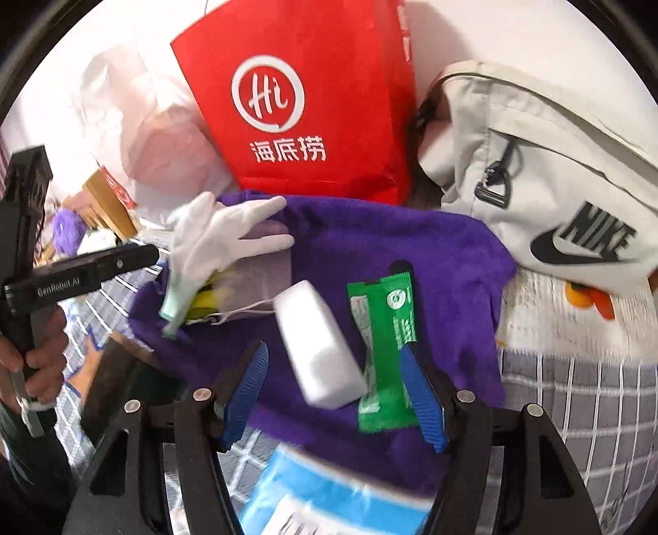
Operator: In terms of distance from the camera, by what margin does the spot at pixel (337,165) exceed the blurred white foam block seen at (317,350)? (in mm)
Robot: Along the optical axis, the spot at pixel (337,165) is offset behind the blurred white foam block seen at (317,350) by 85 millimeters.
Operator: I need to know which of the spot at pixel (255,368) and the spot at pixel (209,461) is farther from the camera.
Robot: For the spot at pixel (255,368) versus the spot at pixel (209,461), the deeper object is the spot at pixel (255,368).
Operator: Which is the closer of the two, the spot at pixel (316,210) or the spot at pixel (290,452)?
Robot: Between the spot at pixel (316,210) and the spot at pixel (290,452), the lens is nearest to the spot at pixel (290,452).
Operator: From the camera, how far is the spot at pixel (151,172)? (in mm)
Robot: The scene depth at the spot at pixel (151,172) is 245 millimeters.
